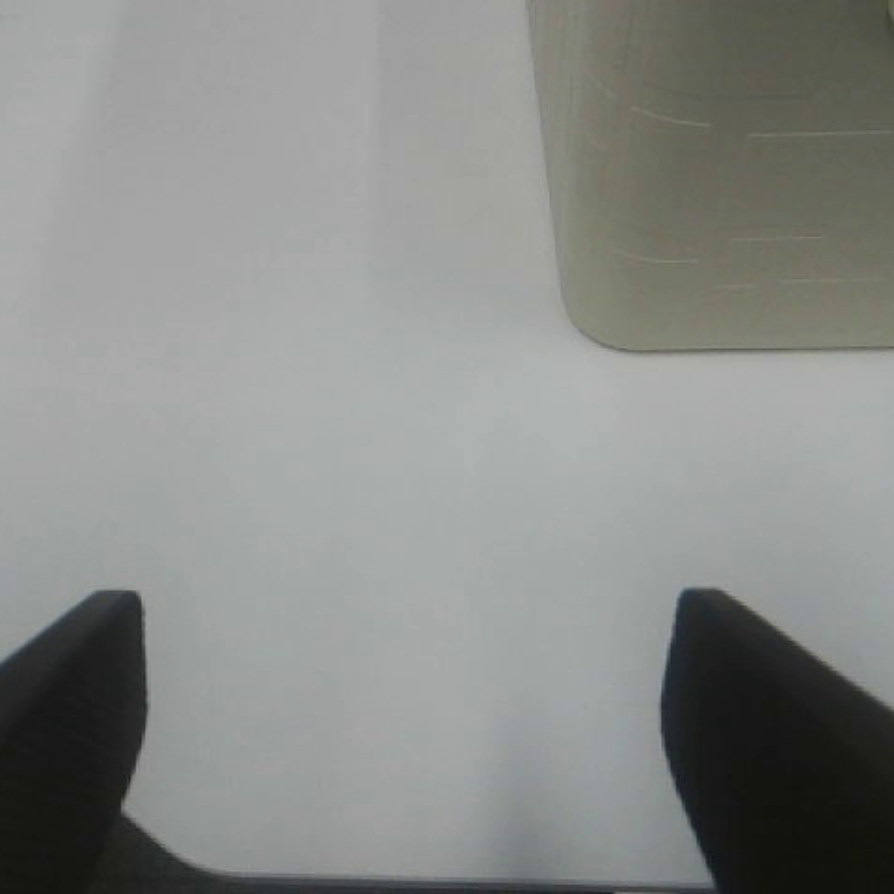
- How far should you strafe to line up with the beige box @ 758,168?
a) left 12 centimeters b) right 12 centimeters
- b
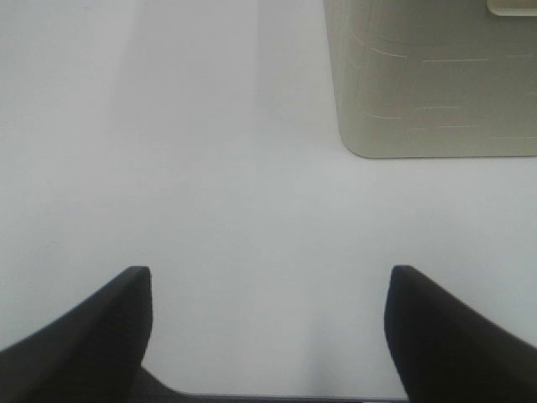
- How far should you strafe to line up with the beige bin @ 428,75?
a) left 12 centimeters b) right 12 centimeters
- b
